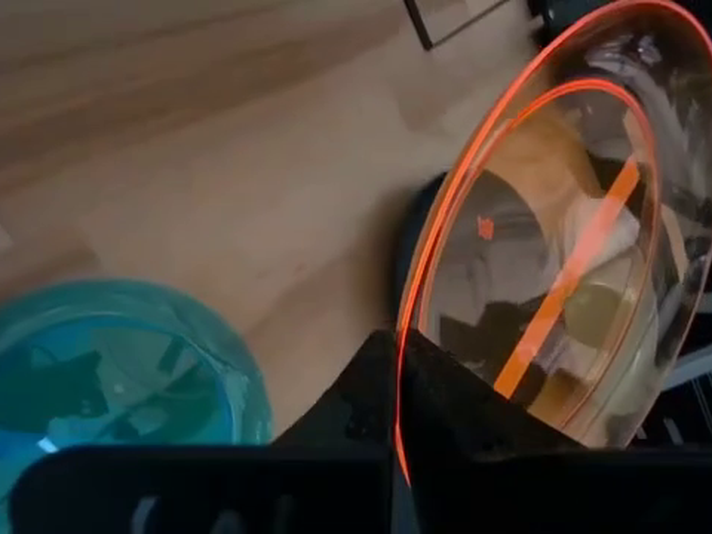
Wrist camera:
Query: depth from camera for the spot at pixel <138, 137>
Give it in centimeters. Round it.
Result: 25
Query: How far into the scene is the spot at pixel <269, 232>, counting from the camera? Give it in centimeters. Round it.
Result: 29
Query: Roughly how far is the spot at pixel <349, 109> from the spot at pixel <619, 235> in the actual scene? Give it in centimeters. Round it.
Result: 22
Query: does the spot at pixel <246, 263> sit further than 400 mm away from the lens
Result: no
